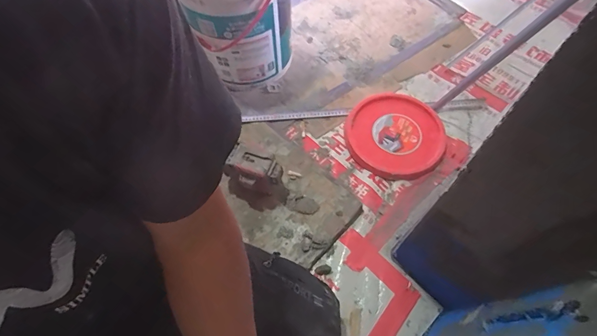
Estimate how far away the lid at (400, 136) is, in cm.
93.8
